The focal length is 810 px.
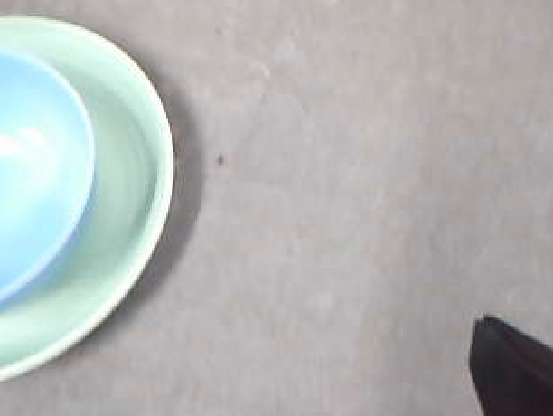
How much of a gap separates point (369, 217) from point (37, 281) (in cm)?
15.7

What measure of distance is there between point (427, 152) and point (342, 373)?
0.380 ft

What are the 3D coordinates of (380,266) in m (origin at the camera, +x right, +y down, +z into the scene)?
(0.047, 0.026, 0.383)

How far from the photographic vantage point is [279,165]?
0.41 meters

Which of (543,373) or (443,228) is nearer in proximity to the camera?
(543,373)

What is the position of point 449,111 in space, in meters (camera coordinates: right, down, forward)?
(0.085, -0.048, 0.416)

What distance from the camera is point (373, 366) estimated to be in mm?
365

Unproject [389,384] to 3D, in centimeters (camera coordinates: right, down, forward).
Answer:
(4.7, 7.4, 36.1)

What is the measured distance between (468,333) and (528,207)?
67 mm

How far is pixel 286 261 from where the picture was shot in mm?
386

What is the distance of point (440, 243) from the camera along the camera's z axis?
0.39 metres

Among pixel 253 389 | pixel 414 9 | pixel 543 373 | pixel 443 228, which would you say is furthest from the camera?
pixel 414 9

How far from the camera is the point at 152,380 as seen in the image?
1.201 ft

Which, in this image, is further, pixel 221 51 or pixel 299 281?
pixel 221 51

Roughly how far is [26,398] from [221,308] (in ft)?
0.32

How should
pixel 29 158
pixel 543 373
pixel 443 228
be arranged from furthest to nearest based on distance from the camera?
pixel 29 158, pixel 443 228, pixel 543 373

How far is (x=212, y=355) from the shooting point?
1.212ft

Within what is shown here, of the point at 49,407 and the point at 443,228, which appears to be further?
the point at 443,228

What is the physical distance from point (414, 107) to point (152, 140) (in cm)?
13.2

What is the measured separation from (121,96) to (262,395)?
167 mm

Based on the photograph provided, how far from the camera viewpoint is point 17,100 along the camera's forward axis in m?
0.41

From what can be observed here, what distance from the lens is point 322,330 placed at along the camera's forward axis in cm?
37.2

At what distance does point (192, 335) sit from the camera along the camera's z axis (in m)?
0.37
